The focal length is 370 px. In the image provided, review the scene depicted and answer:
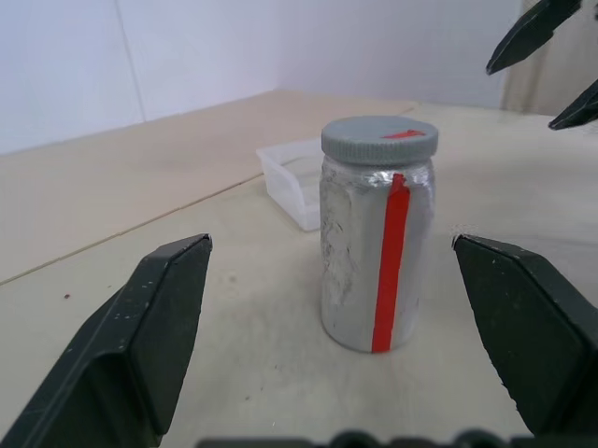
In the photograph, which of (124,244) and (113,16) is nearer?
(124,244)

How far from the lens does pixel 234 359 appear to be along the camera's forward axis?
173 millimetres

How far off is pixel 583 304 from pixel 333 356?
0.12 meters

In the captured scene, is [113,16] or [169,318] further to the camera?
[113,16]

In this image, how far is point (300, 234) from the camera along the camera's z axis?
10.76 inches

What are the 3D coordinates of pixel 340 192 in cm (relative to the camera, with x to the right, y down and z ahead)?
(1.6, -1.3, 14.4)

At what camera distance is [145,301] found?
0.214 feet

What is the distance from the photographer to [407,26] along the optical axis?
82.9cm

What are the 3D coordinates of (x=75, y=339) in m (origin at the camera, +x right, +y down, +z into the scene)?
(-0.037, 0.019, 0.061)

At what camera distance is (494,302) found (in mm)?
83

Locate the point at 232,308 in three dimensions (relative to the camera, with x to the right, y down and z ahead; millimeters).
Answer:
(-37, 46, 203)

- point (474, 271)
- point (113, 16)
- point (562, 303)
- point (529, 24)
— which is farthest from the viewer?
point (113, 16)

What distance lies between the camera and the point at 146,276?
0.07 m

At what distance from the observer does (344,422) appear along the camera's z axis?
14.5 centimetres

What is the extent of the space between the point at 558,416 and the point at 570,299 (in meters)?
0.02

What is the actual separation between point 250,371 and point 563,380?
13.2cm

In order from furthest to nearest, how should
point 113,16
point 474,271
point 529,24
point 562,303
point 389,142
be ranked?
point 113,16, point 529,24, point 389,142, point 474,271, point 562,303

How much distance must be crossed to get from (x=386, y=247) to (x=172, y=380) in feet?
0.32

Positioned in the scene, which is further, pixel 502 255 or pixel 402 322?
pixel 402 322

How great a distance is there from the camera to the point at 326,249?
167 millimetres

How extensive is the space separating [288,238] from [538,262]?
201mm

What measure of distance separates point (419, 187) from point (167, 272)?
9.8 cm

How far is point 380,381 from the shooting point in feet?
0.53
